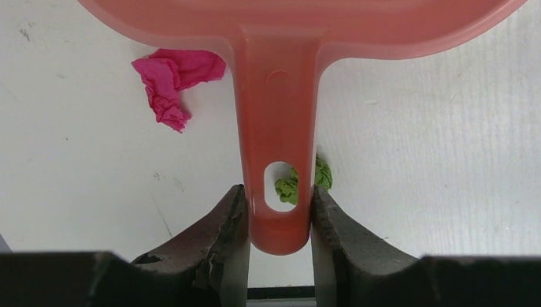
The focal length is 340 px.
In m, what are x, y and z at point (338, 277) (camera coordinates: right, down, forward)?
(0.013, 0.023, 0.062)

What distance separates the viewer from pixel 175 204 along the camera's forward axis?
295 millimetres

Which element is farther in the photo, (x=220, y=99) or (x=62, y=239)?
(x=62, y=239)

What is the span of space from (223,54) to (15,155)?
0.309 meters

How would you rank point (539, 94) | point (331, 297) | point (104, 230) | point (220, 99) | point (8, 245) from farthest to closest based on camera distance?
point (8, 245) → point (104, 230) → point (220, 99) → point (539, 94) → point (331, 297)

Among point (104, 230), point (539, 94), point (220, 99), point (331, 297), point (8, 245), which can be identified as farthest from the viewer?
point (8, 245)

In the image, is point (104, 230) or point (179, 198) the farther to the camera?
point (104, 230)

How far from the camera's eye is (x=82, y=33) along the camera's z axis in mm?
253

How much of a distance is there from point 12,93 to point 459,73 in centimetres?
34.1

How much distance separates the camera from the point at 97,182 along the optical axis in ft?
1.010

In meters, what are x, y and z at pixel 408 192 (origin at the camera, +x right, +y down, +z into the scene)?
(0.098, 0.028, 0.236)

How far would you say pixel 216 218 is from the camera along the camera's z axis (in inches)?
4.06

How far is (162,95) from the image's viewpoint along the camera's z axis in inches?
9.59

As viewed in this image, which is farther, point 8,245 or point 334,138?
point 8,245

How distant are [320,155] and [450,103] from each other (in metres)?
0.090

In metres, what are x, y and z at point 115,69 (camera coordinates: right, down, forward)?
(-0.115, -0.062, 0.258)

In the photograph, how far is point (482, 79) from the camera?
196 mm

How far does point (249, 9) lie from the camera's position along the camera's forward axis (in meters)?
0.109

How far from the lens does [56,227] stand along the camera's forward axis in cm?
34.7

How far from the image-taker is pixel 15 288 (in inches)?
1.28

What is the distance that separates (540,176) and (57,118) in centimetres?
36.3

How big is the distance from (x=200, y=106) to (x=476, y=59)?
0.599 ft
